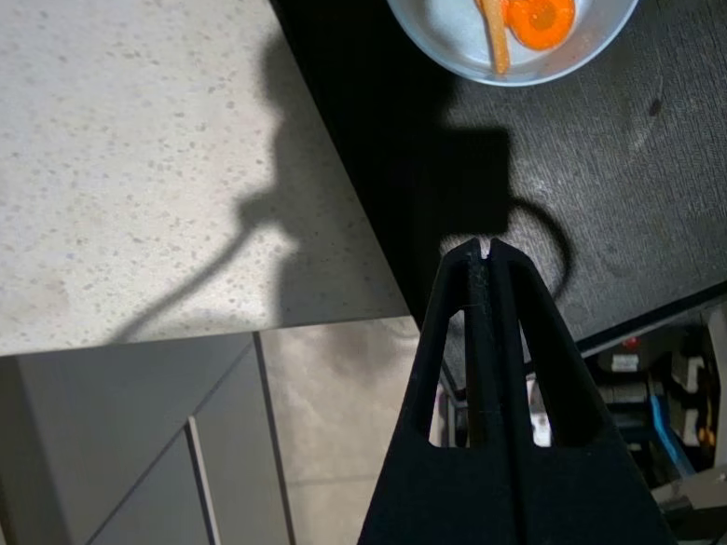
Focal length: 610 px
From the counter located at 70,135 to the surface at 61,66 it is 1.4 in.
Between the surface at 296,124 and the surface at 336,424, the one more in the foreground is the surface at 296,124.
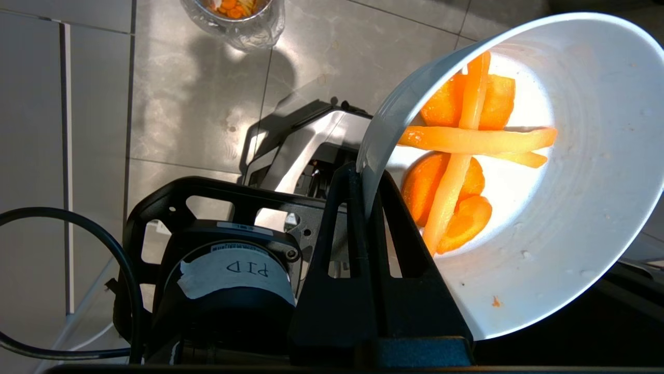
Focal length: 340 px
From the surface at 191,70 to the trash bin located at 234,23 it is 12.8 in.
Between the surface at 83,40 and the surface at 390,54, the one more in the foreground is the surface at 83,40.
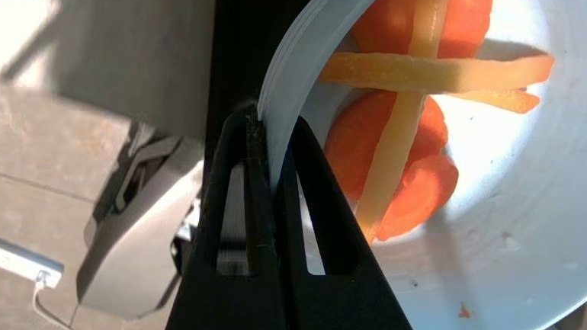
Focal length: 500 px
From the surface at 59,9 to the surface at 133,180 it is 33.9 in.
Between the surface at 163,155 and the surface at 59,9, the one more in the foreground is the surface at 59,9.
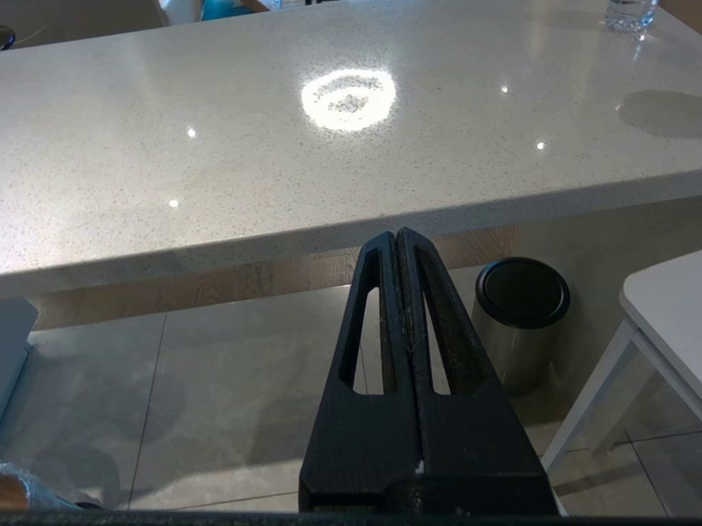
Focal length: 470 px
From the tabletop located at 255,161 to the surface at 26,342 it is 50.9 in.
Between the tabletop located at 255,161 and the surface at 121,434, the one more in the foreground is the tabletop located at 255,161.
